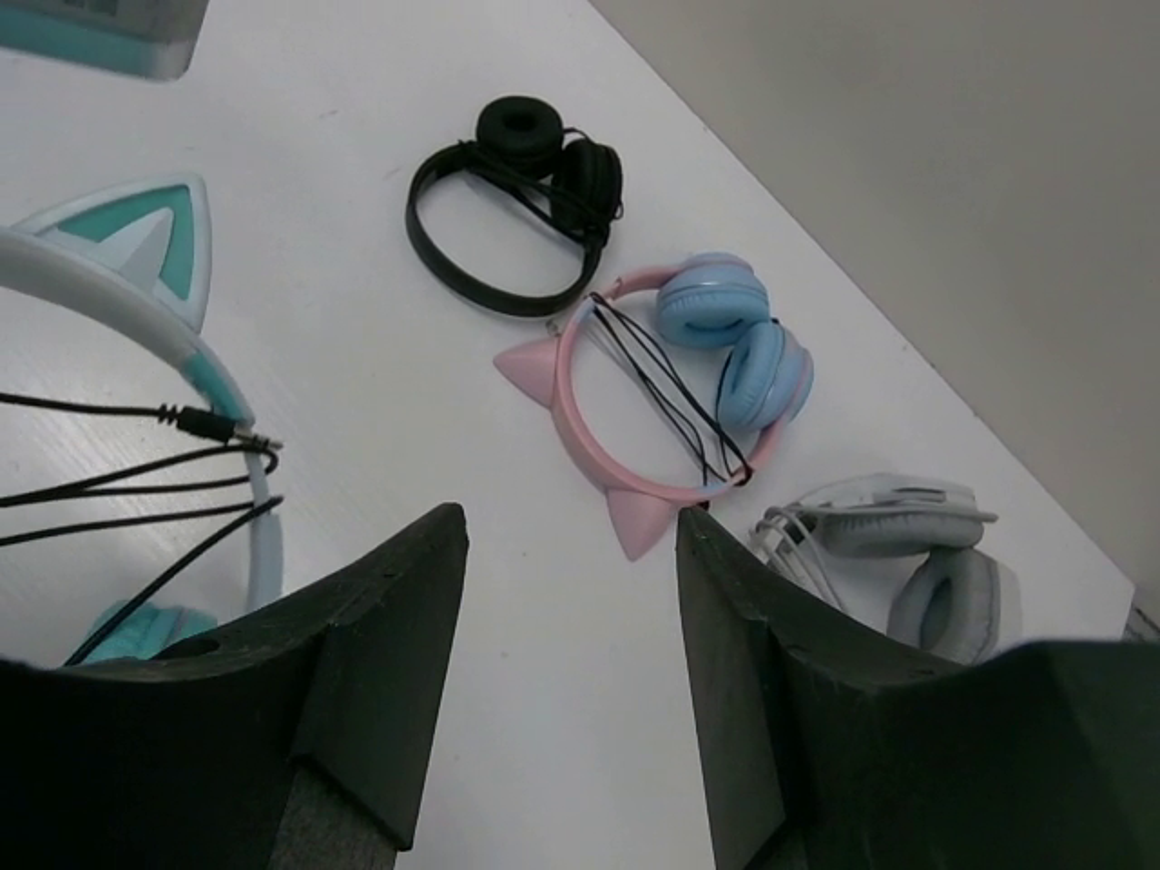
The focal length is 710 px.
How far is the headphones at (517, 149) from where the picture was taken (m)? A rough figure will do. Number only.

0.53

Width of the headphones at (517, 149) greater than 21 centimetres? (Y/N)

N

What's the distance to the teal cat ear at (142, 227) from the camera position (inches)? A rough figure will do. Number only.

8

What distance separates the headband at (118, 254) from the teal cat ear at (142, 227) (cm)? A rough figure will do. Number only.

1

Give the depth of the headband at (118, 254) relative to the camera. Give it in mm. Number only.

203

